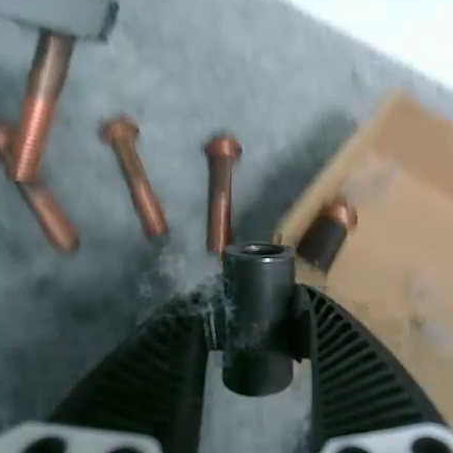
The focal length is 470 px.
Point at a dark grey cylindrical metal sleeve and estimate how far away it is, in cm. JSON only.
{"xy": [259, 270], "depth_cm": 10.7}
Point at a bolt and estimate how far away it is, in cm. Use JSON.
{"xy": [120, 132], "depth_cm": 24.8}
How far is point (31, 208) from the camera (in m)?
0.207
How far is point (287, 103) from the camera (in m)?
0.343
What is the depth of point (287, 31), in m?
0.424
